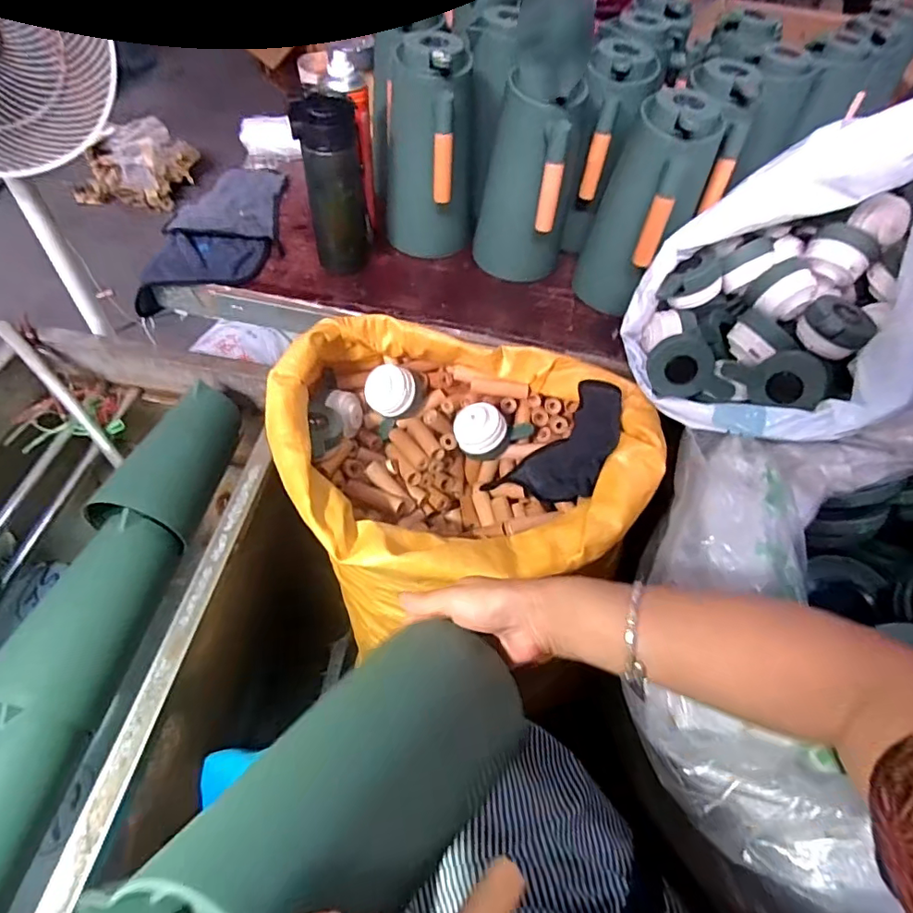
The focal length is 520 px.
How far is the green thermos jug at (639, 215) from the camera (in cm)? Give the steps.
Edge pixels: (696, 91), (602, 314)
Actual size ≈ 31.3 cm
Size in the image = √((696 - 602)² + (314 - 91)²) = 242 px
Depth = focal length × actual size / size in the image = 520 × 31.3 / 242 = 67.3 cm
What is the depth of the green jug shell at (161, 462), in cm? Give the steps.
Edge pixels: (217, 390), (97, 528)
Actual size ≈ 26.8 cm
Size in the image = √((217 - 97)² + (528 - 390)²) = 183 px
Depth = focal length × actual size / size in the image = 520 × 26.8 / 183 = 76.2 cm
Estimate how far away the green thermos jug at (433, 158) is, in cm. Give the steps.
Edge pixels: (432, 29), (426, 259)
Actual size ≈ 31.4 cm
Size in the image = √((432 - 426)² + (259 - 29)²) = 230 px
Depth = focal length × actual size / size in the image = 520 × 31.4 / 230 = 71.0 cm
